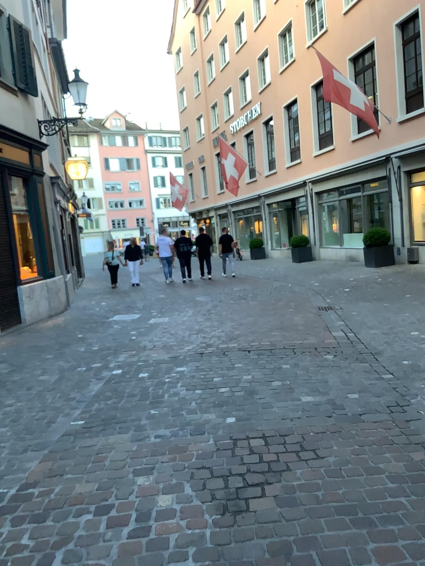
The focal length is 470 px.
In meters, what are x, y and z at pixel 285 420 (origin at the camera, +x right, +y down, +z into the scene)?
(0.51, 0.98, 3.26)

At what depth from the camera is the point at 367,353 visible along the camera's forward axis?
4742 millimetres

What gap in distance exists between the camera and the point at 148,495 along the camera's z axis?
7.97 feet

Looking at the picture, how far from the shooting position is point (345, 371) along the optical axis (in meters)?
4.27

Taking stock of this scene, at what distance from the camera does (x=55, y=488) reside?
2.62 metres

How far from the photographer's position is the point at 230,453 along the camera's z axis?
2.81 metres

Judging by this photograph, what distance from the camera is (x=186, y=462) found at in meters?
2.75

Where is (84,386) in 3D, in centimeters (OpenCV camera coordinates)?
(-120, 104, 447)

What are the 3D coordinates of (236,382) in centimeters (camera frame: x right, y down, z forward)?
(22, 93, 419)

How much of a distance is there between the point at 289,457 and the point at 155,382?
1.96 m

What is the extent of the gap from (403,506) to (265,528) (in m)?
0.65

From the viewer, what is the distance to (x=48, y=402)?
13.5 feet

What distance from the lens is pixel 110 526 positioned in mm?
2199

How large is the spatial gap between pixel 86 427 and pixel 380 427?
6.74ft

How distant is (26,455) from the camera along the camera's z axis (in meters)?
3.11
